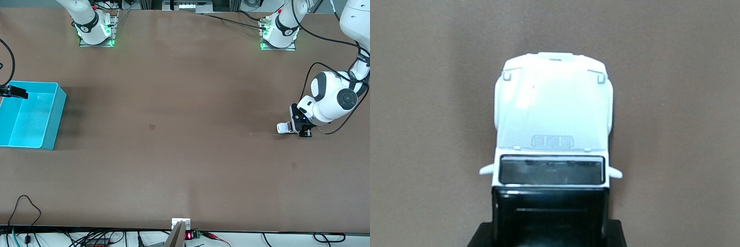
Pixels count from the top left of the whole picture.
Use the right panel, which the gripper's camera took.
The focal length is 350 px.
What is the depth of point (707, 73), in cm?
17.7
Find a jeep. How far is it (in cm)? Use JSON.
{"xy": [552, 111], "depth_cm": 13.4}
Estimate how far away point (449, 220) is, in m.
0.18
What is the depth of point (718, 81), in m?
0.18
